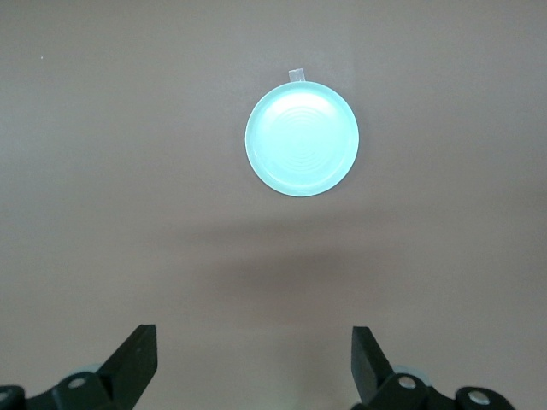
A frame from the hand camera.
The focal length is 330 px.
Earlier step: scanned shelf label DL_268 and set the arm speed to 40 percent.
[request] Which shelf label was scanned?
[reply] The scanned shelf label was DL_268.
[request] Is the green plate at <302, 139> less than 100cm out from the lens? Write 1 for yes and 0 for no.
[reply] 1
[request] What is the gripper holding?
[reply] The gripper isn't holding anything.
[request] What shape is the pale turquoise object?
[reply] Round
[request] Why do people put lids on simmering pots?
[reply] A lid keeps heat and steam in, so food cooks with less energy.
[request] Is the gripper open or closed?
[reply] The gripper is open.
